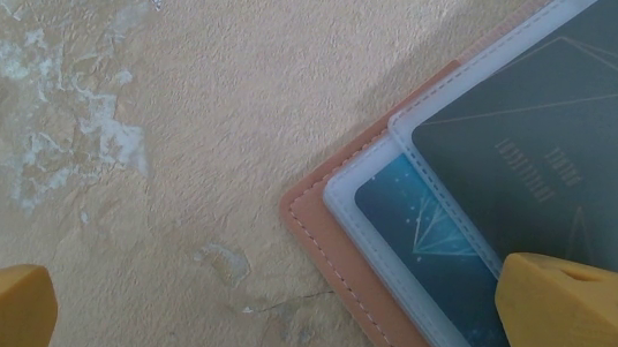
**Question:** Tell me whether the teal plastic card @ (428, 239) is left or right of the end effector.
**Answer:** right

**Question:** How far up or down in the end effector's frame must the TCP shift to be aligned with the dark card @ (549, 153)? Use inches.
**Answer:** 0.9 up

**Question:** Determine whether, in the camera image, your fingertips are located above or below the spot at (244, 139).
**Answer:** below

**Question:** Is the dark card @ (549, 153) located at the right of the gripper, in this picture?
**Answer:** yes

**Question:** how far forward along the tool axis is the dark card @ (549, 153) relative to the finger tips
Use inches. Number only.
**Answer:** 0.5

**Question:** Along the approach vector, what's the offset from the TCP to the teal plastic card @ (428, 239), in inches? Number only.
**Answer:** 0.3

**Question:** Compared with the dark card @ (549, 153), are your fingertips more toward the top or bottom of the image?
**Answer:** bottom

